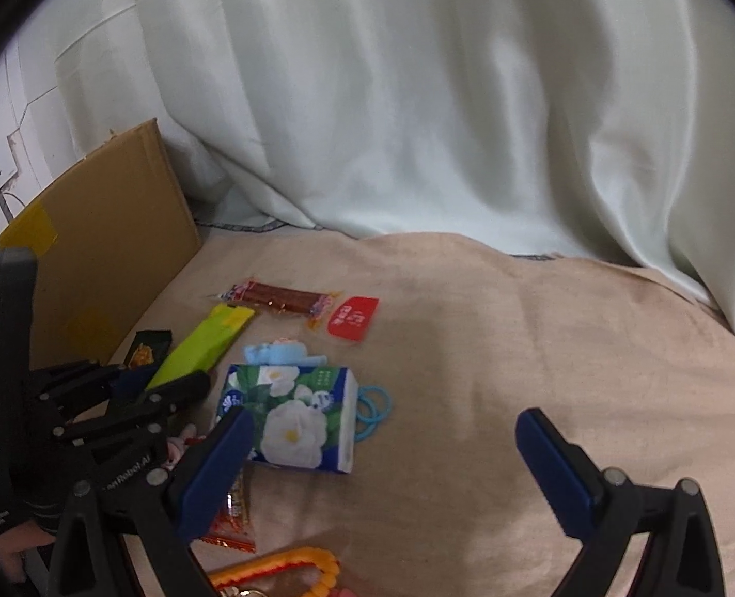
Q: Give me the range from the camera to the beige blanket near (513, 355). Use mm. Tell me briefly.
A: Roughly 177 mm.
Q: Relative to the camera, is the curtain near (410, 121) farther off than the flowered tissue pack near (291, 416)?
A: yep
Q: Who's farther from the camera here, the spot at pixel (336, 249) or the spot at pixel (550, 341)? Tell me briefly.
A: The more distant is the spot at pixel (336, 249).
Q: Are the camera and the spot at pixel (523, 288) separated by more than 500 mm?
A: nope
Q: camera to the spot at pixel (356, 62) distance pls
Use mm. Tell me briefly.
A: 209 mm or so.
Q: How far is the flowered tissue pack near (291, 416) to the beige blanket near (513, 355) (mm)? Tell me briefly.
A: Best guess: 133 mm.
